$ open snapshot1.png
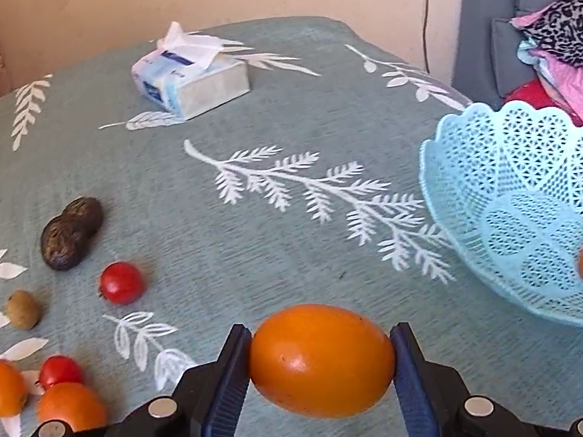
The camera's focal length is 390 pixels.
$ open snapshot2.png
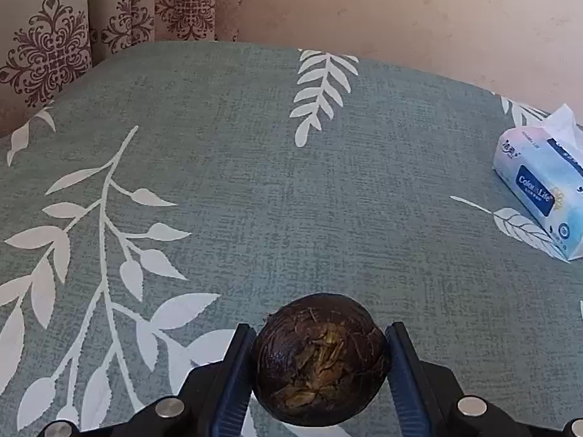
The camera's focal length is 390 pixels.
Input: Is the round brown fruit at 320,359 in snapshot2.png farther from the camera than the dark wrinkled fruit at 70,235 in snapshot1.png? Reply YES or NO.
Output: NO
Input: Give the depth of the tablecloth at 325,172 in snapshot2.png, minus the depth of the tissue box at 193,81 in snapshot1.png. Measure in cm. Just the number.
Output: -7.8
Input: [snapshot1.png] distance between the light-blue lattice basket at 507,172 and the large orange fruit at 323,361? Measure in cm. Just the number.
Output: 27.8
